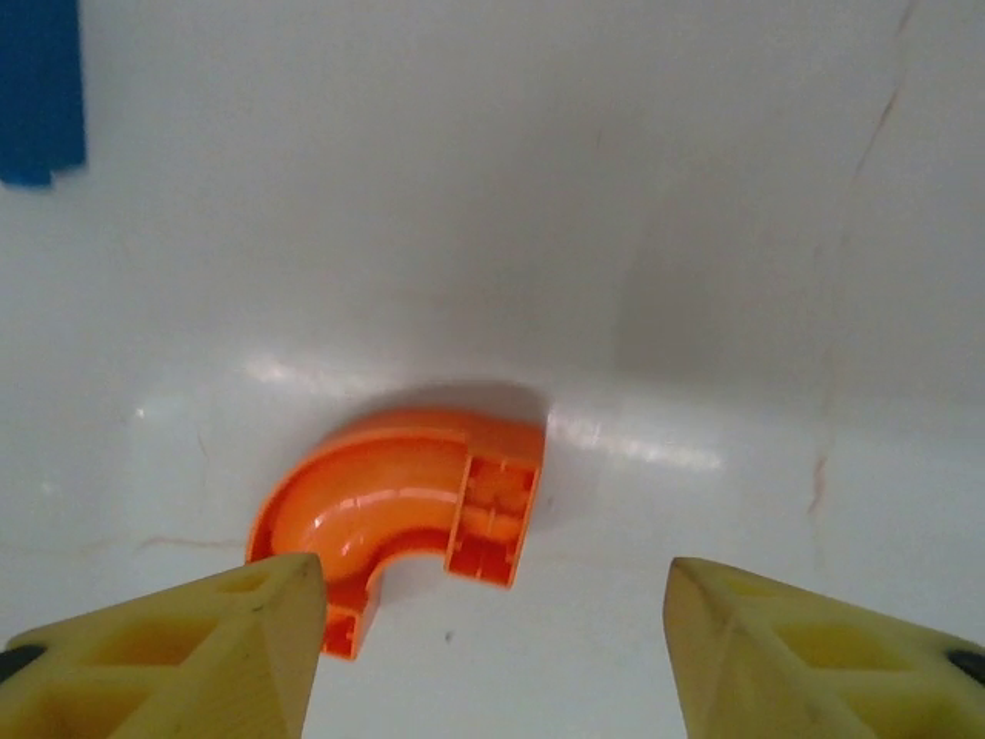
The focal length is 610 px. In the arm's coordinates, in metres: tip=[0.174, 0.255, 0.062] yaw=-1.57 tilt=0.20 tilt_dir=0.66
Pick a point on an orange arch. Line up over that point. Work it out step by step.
Orange arch: pixel (404, 508)
Going straight down, the gripper lands at: (516, 487)
Gap right in the image ≈ -0.025 m
Gap up in the image ≈ -0.010 m
Image right, in the arm's axes = (cos(yaw), sin(yaw)) = (cos(-1.57), sin(-1.57)) = (0.001, -1.000)
Image up, in the arm's axes = (-sin(yaw), cos(yaw)) = (1.000, 0.001)
Move = gap right × image right + gap up × image up = -0.025 × (0.001, -1.000) + (-0.010) × (1.000, 0.001) = (-0.010, 0.025) m
New position = tip + move = (0.174, 0.255) + (-0.010, 0.025) = (0.164, 0.280) m
Distance to move = √((-0.010)² + 0.025²) = 0.027 m
Lined up before the move (within 0.02 m)? 0.027 ≥ 0.02, so no
